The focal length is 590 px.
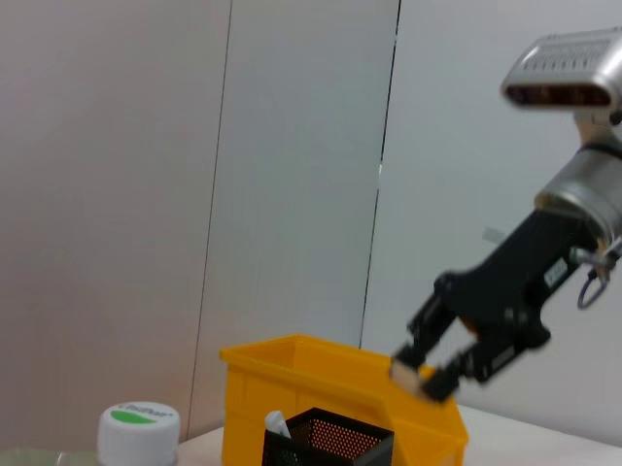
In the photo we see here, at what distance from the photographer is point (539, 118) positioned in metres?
0.862

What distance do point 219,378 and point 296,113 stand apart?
1.146ft

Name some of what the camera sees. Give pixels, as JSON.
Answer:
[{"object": "small tan eraser", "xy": [413, 375]}]

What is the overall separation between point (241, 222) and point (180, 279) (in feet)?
0.366

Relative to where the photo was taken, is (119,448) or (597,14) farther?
(597,14)

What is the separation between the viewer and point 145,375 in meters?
0.606

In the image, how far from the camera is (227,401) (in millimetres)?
586

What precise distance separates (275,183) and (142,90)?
0.772 ft

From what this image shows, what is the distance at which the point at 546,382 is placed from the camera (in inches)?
33.44

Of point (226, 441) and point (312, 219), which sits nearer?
point (226, 441)

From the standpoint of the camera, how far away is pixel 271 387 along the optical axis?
1.824ft

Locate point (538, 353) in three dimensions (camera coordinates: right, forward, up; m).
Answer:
(0.336, 0.856, -0.170)

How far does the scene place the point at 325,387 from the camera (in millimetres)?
523

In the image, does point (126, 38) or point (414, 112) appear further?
point (414, 112)

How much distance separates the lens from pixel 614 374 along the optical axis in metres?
0.808

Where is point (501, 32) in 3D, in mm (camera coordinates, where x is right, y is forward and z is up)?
(294, 894, 305)

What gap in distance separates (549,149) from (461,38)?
0.732 ft

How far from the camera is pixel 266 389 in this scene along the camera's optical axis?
0.559 metres
